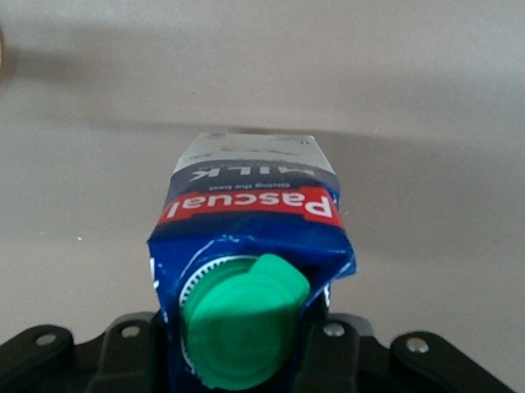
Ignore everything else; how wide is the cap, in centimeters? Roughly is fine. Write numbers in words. Three centimetres
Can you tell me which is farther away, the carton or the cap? The carton
